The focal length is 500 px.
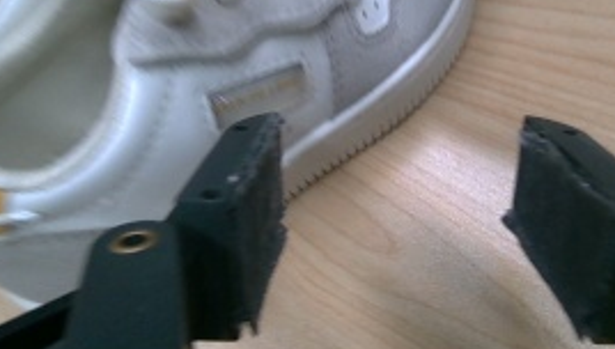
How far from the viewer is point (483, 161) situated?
0.133m

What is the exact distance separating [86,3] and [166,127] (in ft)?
0.144

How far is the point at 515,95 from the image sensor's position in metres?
0.139

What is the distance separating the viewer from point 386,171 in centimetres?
14.0

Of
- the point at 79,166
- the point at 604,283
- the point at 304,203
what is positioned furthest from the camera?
the point at 304,203

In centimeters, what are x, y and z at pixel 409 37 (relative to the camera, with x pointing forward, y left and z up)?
(12.8, -2.7, 3.6)

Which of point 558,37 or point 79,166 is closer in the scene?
point 79,166

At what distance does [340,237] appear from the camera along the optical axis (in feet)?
0.441

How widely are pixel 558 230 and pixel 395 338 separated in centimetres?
5.1

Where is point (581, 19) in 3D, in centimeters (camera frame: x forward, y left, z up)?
(14.5, -8.6, 4.8)

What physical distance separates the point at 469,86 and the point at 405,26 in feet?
0.104

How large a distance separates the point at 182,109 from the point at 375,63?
0.050 m

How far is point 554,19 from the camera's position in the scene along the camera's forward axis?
14.8 cm

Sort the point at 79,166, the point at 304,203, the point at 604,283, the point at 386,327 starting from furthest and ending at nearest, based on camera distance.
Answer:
the point at 304,203 > the point at 386,327 > the point at 79,166 > the point at 604,283

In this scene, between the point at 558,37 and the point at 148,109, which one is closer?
the point at 148,109

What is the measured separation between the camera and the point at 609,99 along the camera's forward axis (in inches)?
5.13

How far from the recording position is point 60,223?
100 mm

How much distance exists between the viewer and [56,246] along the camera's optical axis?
104mm

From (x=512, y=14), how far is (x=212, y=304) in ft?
0.432

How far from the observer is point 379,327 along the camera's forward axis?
12.1 cm

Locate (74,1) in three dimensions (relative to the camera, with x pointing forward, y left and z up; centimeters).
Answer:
(12.0, 5.5, 4.1)

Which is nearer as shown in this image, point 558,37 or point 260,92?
point 260,92

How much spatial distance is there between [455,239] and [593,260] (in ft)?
0.174
